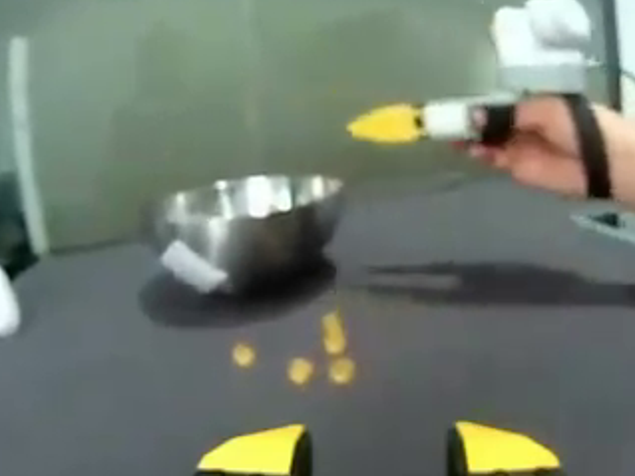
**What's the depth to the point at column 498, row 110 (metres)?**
Approx. 0.273m.

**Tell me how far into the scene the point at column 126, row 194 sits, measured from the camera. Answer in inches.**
Approx. 27.3in.

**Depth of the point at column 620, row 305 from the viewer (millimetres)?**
Approx. 275mm.

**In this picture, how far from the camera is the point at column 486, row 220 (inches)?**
Approx. 21.6in.

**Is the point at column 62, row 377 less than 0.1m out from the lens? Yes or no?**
No.

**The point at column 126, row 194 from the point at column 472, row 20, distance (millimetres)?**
Approx. 854mm.

